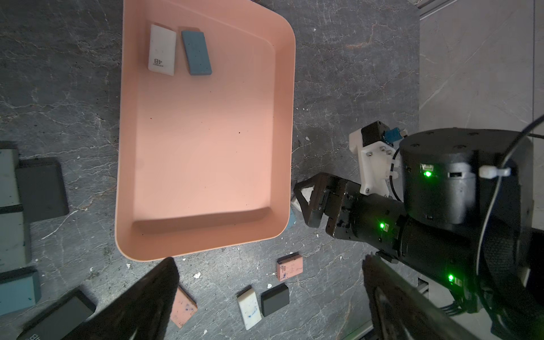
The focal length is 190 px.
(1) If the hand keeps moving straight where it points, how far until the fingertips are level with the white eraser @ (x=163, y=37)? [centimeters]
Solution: 18 cm or so.
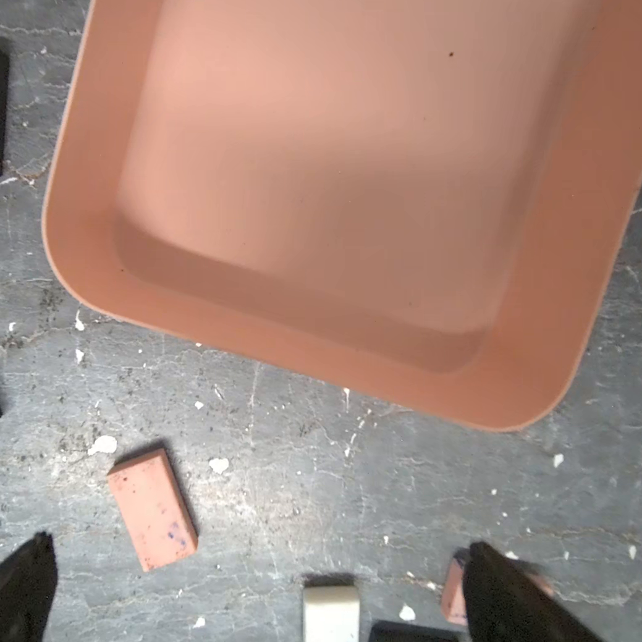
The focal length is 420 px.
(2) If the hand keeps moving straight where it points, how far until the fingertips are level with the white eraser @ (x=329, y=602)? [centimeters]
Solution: 5 cm or so.
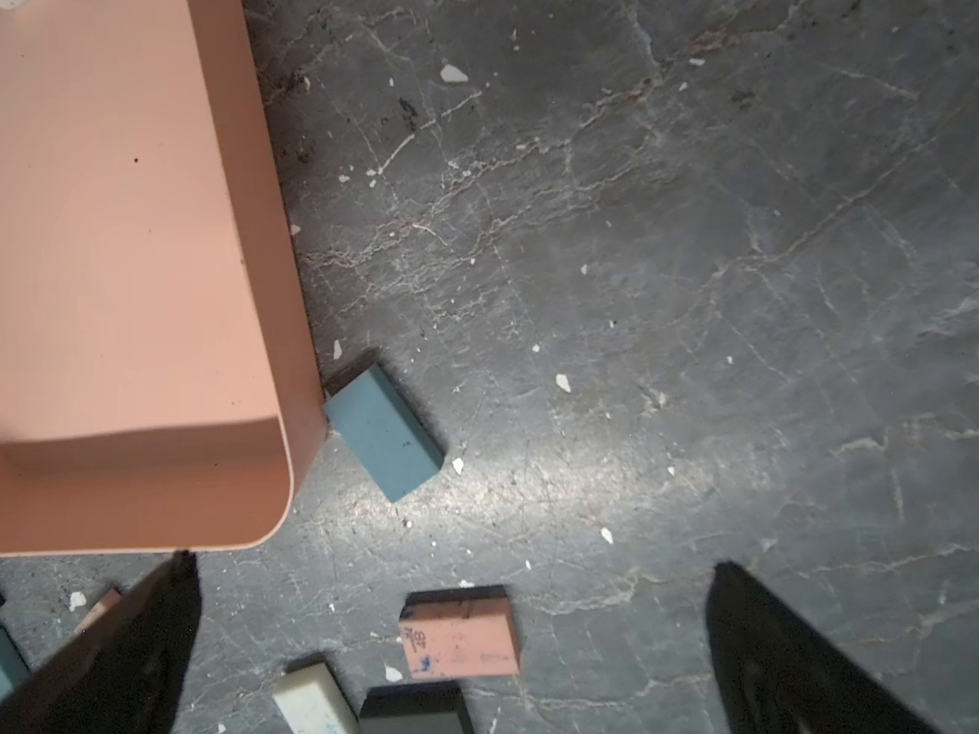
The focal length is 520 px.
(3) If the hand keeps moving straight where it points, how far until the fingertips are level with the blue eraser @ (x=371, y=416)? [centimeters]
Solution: 9 cm or so.
